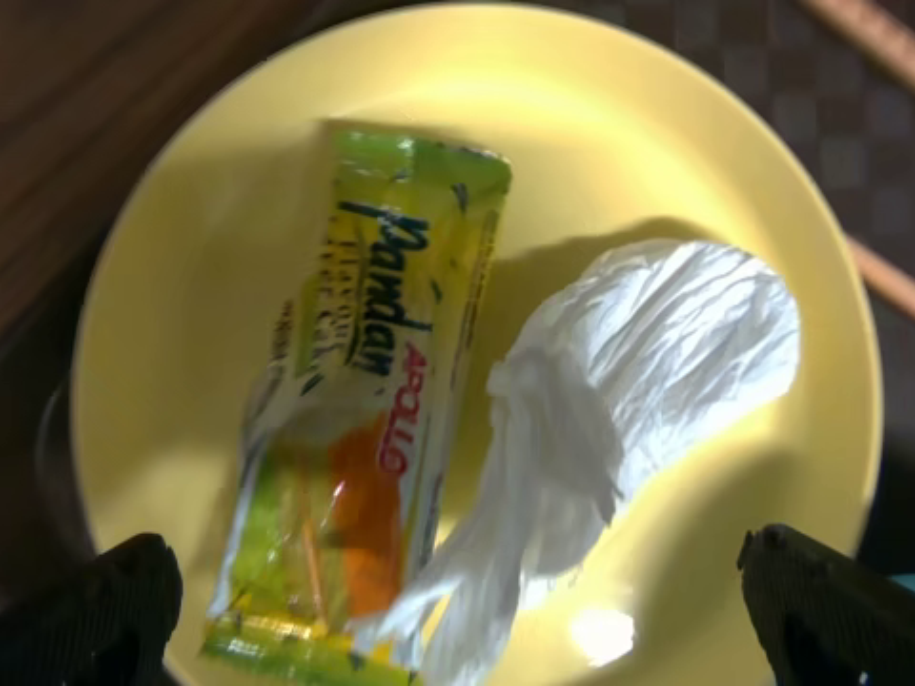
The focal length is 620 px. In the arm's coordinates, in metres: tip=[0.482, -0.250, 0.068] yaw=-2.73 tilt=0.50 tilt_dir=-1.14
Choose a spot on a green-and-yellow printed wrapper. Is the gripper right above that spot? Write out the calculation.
Green-and-yellow printed wrapper: at (359, 393)
Going straight down, the gripper lands at: (451, 513)
Offset right in the image: about -0.022 m
Offset up in the image: about 0.025 m
Image right, in the arm's axes = (cos(yaw), sin(yaw)) = (cos(-2.73), sin(-2.73)) = (-0.916, -0.400)
Image up, in the arm's axes = (-sin(yaw), cos(yaw)) = (0.400, -0.916)
Move = offset right * image right + offset up * image up = -0.022 * (-0.916, -0.400) + 0.025 * (0.400, -0.916) = (0.030, -0.014) m
Goal = tip + move = (0.482, -0.250) + (0.030, -0.014) = (0.512, -0.264) m
Distance to move = sqrt(0.030^2 + (-0.014)^2) = 0.033 m
Lined up (within 0.02 m)? 0.033 >= 0.02, so no
